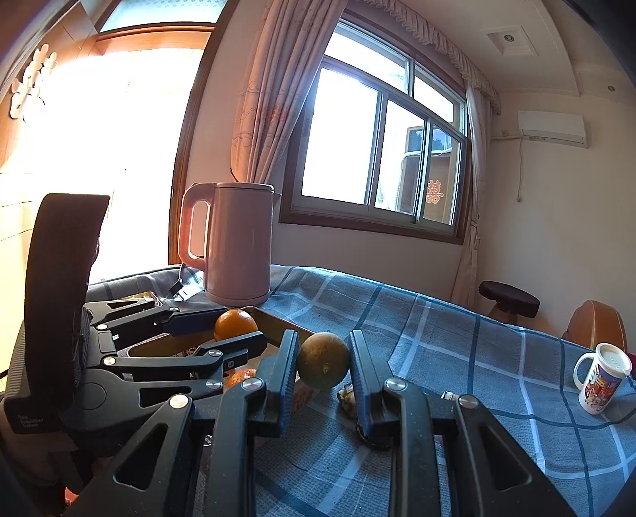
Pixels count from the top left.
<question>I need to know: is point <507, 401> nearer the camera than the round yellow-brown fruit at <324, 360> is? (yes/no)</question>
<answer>No.</answer>
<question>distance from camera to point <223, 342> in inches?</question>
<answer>That's 5.4 in.</answer>
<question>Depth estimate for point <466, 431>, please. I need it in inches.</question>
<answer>2.0 in from the camera.</answer>
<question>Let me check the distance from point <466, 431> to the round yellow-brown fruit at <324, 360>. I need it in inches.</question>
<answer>I get 2.6 in.</answer>
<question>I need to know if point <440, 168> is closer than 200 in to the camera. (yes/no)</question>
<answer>Yes.</answer>
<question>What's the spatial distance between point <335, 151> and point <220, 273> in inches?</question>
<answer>46.9 in or so.</answer>
